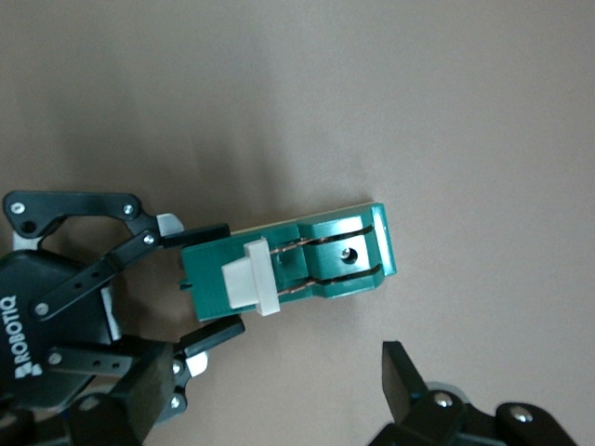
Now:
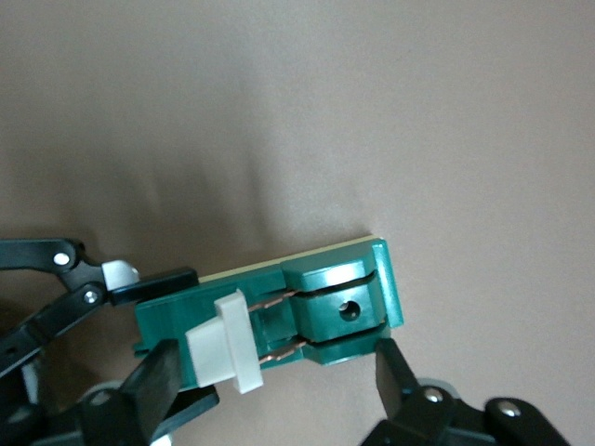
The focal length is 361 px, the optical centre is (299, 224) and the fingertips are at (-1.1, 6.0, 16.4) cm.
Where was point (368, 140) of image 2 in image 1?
[373, 121]
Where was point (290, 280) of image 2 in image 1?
[303, 231]
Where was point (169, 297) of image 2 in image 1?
[207, 244]
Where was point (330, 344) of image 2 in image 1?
[333, 281]
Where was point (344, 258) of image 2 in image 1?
[347, 214]
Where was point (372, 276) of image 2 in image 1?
[368, 229]
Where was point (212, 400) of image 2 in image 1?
[239, 328]
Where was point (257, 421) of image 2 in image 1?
[274, 351]
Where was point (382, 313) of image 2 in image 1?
[377, 260]
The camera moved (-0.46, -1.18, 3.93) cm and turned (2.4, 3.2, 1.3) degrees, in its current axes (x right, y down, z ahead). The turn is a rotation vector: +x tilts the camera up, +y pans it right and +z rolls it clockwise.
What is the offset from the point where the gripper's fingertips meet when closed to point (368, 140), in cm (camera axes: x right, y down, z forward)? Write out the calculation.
Match in image 1: (373, 121)
Lens distortion: small
Without the rotation = (373, 121) rotated by (-2.4, -3.2, -1.3) degrees = (349, 137)
Disparity in x = 349 − 368 = -19 px
Pixels from centre = 349 − 299 = 50 px
Depth = (focal length × move right − pixels from centre × move ahead) ÷ disparity = (361 × (-0.46) − 50 × 3.93) ÷ (-19) = (-166.06 − 196.5) ÷ (-19) = -362.56 ÷ (-19) = 19.1 cm
Right of the camera = (x − centre x) × depth ÷ focal length = (368 − 299) × 19.1 ÷ 361 = 3.7 cm
Down from the camera = (y − centre y) × depth ÷ focal length = (140 − 224) × 19.1 ÷ 361 = -4.4 cm
Offset = (right, down, depth) − fingertips = (3.7, -4.4, 19.1) − (-1.1, 6.0, 16.4) = (4.8, -10.4, 2.7) cm
Would closing now pinch that exact spot? no
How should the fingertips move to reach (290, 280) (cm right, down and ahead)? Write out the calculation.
Match in image 1: (303, 231)
Lens distortion: small
Without the rotation = (303, 231) rotated by (-2.4, -3.2, -1.3) degrees = (283, 246)
Disparity in y = 246 − 280 = -34 px
Pixels from centre = 246 − 224 = 22 px
Depth = (focal length × move down − pixels from centre × move ahead) ÷ disparity = (361 × (-1.18) − 22 × 3.93) ÷ (-34) = (-425.98 − 86.46) ÷ (-34) = -512.44 ÷ (-34) = 15.1 cm
Right of the camera = (x − centre x) × depth ÷ focal length = (290 − 299) × 15.1 ÷ 361 = -0.4 cm
Down from the camera = (y − centre y) × depth ÷ focal length = (280 − 224) × 15.1 ÷ 361 = 2.3 cm
Offset = (right, down, depth) − fingertips = (-0.4, 2.3, 15.1) − (-1.1, 6.0, 16.4) = (0.7, -3.7, -1.3) cm
Would closing now pinch that exact spot? no
